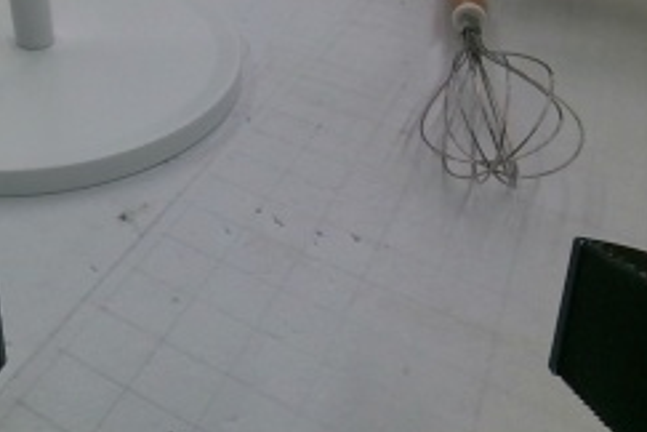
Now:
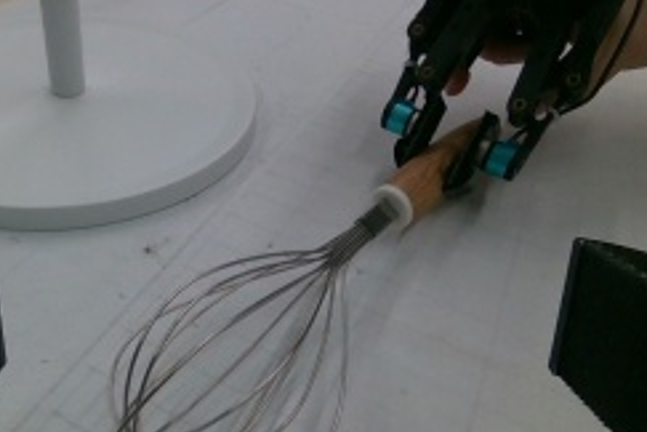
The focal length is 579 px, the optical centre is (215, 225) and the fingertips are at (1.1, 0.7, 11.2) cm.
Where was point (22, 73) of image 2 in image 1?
out of view
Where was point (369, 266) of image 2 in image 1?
[366, 233]
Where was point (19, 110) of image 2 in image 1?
out of view
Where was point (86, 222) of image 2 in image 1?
[54, 187]
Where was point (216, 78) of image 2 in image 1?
[198, 28]
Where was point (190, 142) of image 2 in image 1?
[169, 98]
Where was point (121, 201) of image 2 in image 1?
[92, 163]
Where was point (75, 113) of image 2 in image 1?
[42, 67]
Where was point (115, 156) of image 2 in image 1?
[87, 113]
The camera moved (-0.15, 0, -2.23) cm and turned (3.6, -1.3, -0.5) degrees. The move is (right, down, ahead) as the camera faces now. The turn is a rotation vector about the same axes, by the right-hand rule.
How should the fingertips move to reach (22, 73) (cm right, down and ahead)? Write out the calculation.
In image 1: out of view, so can't triangulate
Depth ≈ 33.0 cm
Right of the camera = (x - centre x) · depth / focal length = (22 - 215) · 33.0 / 579 = -11.0 cm
Down from the camera = (y - centre y) · depth / focal length = (73 - 225) · 33.0 / 579 = -8.7 cm
Offset = (right, down, depth) - fingertips = (-11.0, -8.7, 33.0) - (1.1, 0.7, 11.2) = (-12.1, -9.4, 21.8) cm
Would closing now pinch that exact spot? no
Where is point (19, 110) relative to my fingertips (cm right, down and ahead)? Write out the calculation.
In image 1: out of view, so can't triangulate
Depth ≈ 30.0 cm
Right of the camera = (x - centre x) · depth / focal length = (19 - 215) · 30.0 / 579 = -10.2 cm
Down from the camera = (y - centre y) · depth / focal length = (110 - 225) · 30.0 / 579 = -6.0 cm
Offset = (right, down, depth) - fingertips = (-10.2, -6.0, 30.0) - (1.1, 0.7, 11.2) = (-11.3, -6.7, 18.8) cm
Would closing now pinch that exact spot? no
